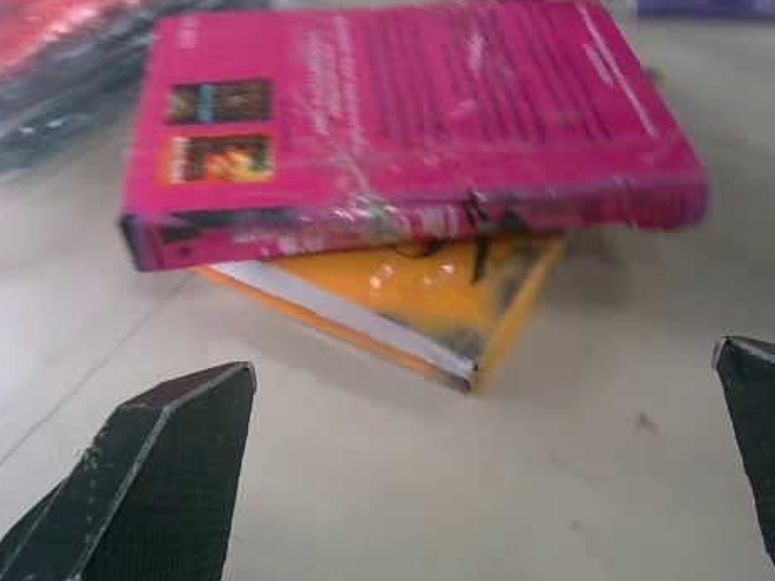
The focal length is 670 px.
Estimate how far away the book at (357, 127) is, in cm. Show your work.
Real size ≈ 20.5 cm
Edge pixels: (134, 145), (663, 103)
Apparent size = sqrt((663 - 134)^2 + (145 - 103)^2) = 531 px
Distance = focal length * real size / apparent size = 670 * 20.5 / 531 = 25.9 cm
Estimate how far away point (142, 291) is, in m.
0.250
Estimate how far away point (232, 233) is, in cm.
22.9
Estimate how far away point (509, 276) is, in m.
0.238
